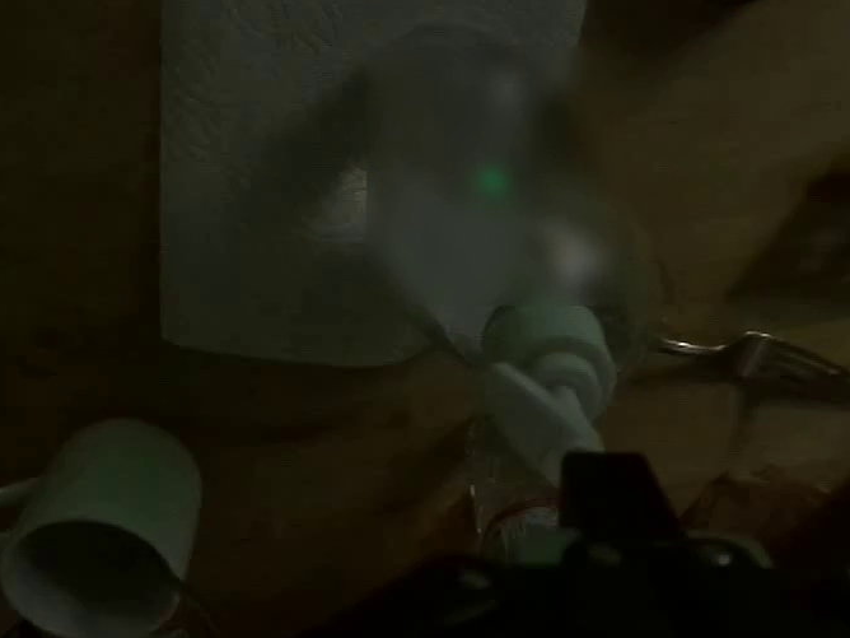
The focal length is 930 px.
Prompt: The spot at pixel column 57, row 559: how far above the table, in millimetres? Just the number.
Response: 74

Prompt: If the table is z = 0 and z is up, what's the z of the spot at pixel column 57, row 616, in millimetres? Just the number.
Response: 95

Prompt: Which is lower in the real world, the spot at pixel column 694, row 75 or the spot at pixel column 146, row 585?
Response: spot at pixel column 694, row 75

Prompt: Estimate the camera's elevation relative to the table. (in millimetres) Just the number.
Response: 420

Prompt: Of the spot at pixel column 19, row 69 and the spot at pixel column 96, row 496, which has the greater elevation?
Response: spot at pixel column 96, row 496

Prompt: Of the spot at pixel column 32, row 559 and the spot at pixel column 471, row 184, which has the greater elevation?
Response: spot at pixel column 471, row 184

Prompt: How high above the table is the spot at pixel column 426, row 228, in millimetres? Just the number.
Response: 166

